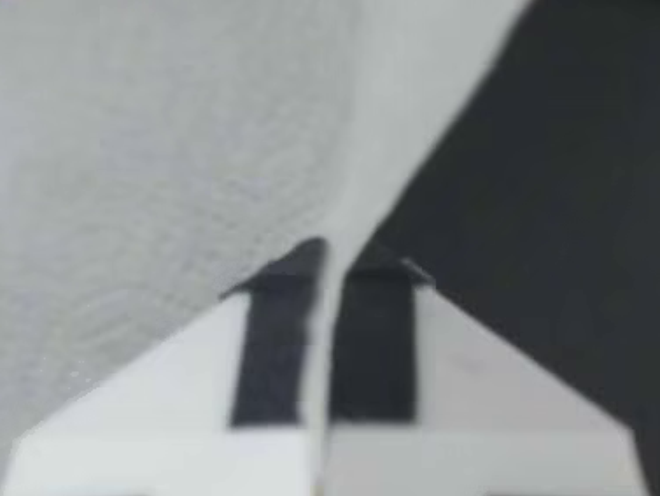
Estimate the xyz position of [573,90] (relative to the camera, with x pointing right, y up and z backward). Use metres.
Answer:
(0.081, 0.052, -0.372)

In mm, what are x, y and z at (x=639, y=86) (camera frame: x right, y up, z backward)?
(105, 55, -381)

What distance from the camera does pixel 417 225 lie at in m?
0.318

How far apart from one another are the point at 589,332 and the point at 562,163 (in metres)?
0.064

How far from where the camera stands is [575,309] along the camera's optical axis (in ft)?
1.020

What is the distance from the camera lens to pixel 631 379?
0.299 metres

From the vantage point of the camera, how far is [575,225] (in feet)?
1.087

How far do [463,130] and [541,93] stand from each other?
0.121 feet

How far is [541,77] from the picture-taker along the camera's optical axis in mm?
372

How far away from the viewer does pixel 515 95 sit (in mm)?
364

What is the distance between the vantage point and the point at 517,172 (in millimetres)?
341

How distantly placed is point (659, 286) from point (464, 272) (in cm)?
5.9

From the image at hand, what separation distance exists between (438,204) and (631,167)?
7.1 cm

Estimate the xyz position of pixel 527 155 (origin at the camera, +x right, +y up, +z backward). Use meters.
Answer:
(0.061, 0.029, -0.347)

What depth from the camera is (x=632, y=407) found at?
11.55 inches

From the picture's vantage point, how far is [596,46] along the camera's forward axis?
391mm
